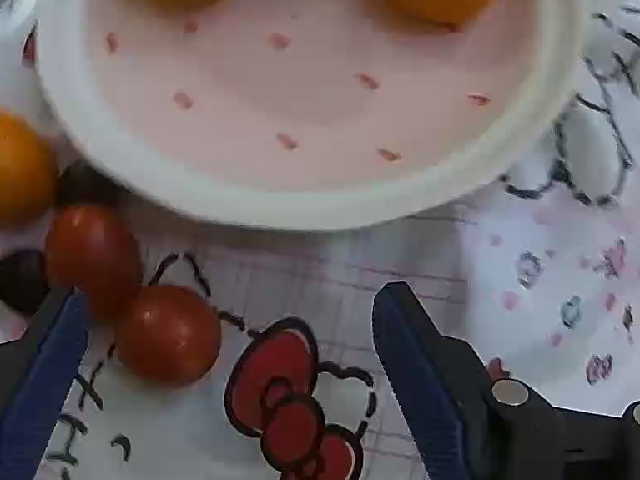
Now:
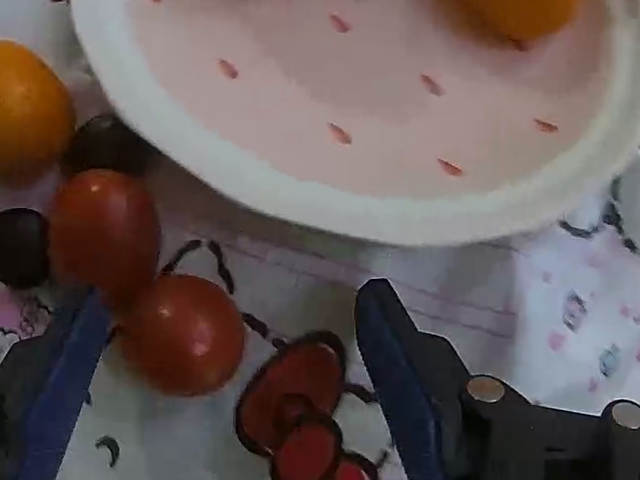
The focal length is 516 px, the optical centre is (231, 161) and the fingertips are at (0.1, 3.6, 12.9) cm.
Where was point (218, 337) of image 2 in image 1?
[194, 332]
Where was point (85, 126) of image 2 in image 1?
[65, 173]
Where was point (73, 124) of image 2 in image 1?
[55, 173]
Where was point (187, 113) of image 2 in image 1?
[146, 148]
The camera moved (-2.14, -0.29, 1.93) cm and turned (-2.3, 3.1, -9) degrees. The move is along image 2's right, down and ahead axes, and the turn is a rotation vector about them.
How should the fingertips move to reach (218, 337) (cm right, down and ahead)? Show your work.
In image 1: (194, 332)
Lens distortion: small
With the camera's turn undone = (194, 332) rotated by (2.3, -3.1, 9) degrees = (142, 300)
Parallax in x = 142 − 218 = -76 px
Pixels from centre = 142 − 231 = -89 px
Depth = (focal length × move right − pixels from centre × move ahead) ÷ parallax = (516 × (-2.14) − (-89) × 1.93) ÷ (-76) = (-1104.24 − (-171.77)) ÷ (-76) = -932.47 ÷ (-76) = 12.3 cm
Right of the camera = (x − centre x) × depth ÷ focal length = (218 − 231) × 12.3 ÷ 516 = -0.3 cm
Down from the camera = (y − centre y) × depth ÷ focal length = (337 − 161) × 12.3 ÷ 516 = 4.2 cm
Offset = (right, down, depth) − fingertips = (-0.3, 4.2, 12.3) − (0.1, 3.6, 12.9) = (-0.4, 0.6, -0.6) cm
Between the fingers? yes
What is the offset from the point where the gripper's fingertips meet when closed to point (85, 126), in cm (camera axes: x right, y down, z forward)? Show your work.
In image 1: (65, 173)
Lens distortion: small
With the camera's turn undone = (65, 173) rotated by (2.3, -3.1, 9) degrees = (35, 124)
Parallax in x = 35 − 85 = -50 px
Pixels from centre = 35 − 231 = -196 px
Depth = (focal length × move right − pixels from centre × move ahead) ÷ parallax = (516 × (-2.14) − (-196) × 1.93) ÷ (-50) = (-1104.24 − (-378.28)) ÷ (-50) = -725.96 ÷ (-50) = 14.5 cm
Right of the camera = (x − centre x) × depth ÷ focal length = (85 − 231) × 14.5 ÷ 516 = -4.1 cm
Down from the camera = (y − centre y) × depth ÷ focal length = (126 − 161) × 14.5 ÷ 516 = -1.0 cm
Offset = (right, down, depth) − fingertips = (-4.1, -1.0, 14.5) − (0.1, 3.6, 12.9) = (-4.2, -4.6, 1.6) cm
Between the fingers? no
